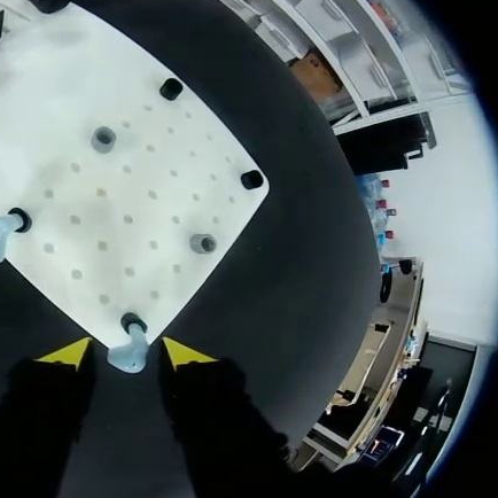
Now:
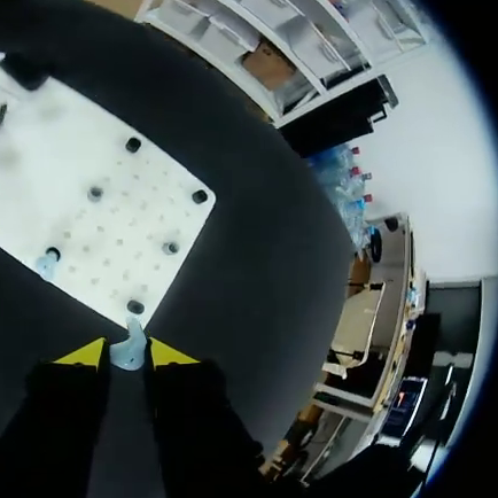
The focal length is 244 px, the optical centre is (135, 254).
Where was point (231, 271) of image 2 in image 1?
[270, 289]
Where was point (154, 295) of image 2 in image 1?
[166, 309]
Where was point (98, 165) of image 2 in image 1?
[116, 105]
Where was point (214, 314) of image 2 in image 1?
[238, 344]
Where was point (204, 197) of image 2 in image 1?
[257, 182]
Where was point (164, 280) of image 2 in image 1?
[185, 289]
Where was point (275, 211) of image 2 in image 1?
[327, 223]
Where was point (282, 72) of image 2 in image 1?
[327, 87]
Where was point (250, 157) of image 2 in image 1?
[308, 151]
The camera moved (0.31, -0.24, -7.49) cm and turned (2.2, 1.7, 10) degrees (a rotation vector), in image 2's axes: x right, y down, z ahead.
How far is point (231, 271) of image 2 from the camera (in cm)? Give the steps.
Same point in image 1: (270, 289)
Lens distortion: too large to triangulate
Depth by eye ≈ 24.8 cm
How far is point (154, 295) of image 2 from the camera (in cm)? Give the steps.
Same point in image 1: (166, 309)
Lens distortion: small
With the camera's turn undone = (166, 309) rotated by (-2.2, -1.7, -10) degrees = (169, 313)
Parallax in y = 313 - 295 = 18 px
Pixels from centre = 313 - 254 = 59 px
Depth = (focal length * move down - pixels from centre * move ahead) / parallax = (244 * (-0.24) - 59 * (-7.49)) / 18 = (-58.56 - (-441.91)) / 18 = 383.35 / 18 = 21.3 cm
